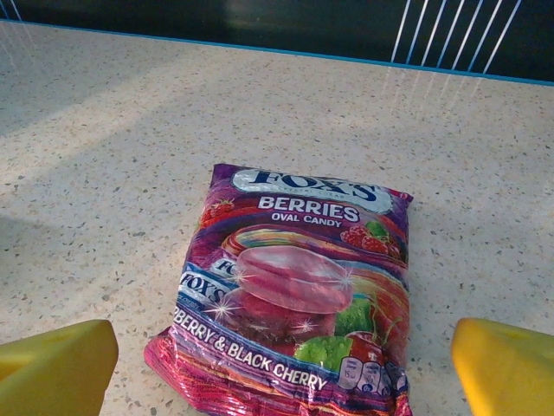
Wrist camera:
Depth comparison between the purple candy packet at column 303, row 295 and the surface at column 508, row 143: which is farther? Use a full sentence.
In terms of distance to the camera, between the purple candy packet at column 303, row 295 and the surface at column 508, row 143 the larger belongs to the surface at column 508, row 143.

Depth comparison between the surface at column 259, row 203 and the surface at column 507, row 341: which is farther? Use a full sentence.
In terms of distance to the camera, between the surface at column 259, row 203 and the surface at column 507, row 341 the larger belongs to the surface at column 259, row 203.

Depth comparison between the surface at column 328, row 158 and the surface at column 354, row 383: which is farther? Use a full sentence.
In terms of distance to the camera, between the surface at column 328, row 158 and the surface at column 354, row 383 the larger belongs to the surface at column 328, row 158.

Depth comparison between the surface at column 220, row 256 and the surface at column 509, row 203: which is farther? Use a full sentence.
In terms of distance to the camera, between the surface at column 220, row 256 and the surface at column 509, row 203 the larger belongs to the surface at column 509, row 203.

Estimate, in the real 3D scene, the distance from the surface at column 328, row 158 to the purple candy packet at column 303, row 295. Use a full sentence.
The 3D distance between the surface at column 328, row 158 and the purple candy packet at column 303, row 295 comes to 15.3 cm.

